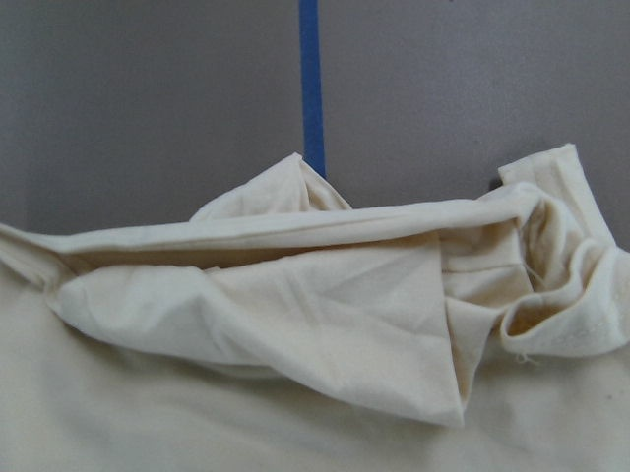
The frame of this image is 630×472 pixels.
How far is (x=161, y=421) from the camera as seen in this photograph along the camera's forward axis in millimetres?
204

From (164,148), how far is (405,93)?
124 millimetres

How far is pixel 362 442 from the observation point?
0.641 ft

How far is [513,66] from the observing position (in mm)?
223

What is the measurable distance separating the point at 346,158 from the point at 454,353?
0.336 feet

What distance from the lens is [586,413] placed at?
18.7cm

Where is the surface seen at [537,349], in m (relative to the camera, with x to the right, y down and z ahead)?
(0.087, 0.045, 0.178)

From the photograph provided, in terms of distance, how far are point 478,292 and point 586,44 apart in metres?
0.138

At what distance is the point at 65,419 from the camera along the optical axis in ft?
0.678

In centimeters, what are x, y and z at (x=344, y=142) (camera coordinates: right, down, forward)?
(1.4, -4.6, 22.4)

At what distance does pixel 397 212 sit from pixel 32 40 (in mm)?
227

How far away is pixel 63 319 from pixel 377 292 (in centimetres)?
13.7

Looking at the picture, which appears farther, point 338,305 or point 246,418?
point 246,418

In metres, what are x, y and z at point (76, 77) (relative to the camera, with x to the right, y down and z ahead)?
(-0.130, -0.085, 0.246)

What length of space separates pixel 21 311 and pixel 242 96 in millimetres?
147

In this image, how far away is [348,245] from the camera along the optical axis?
0.611 ft

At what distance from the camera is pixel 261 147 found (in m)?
0.228

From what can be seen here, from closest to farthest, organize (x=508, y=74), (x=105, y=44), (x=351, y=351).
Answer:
(x=351, y=351)
(x=508, y=74)
(x=105, y=44)

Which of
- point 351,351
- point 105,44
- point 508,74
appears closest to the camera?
point 351,351

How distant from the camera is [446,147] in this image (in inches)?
8.61

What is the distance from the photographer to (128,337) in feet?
0.590

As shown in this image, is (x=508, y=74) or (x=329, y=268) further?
(x=508, y=74)

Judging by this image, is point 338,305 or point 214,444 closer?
point 338,305
